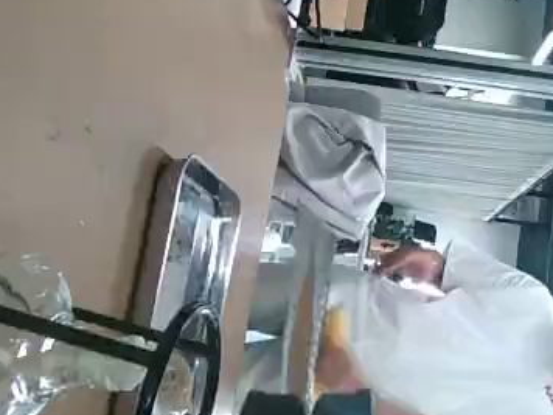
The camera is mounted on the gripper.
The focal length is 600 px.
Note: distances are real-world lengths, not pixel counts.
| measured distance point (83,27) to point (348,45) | 24.4 inches |
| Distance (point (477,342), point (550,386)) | 7.1 inches |
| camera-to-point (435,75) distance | 35.7 inches |
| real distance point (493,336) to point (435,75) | 25.7 inches |
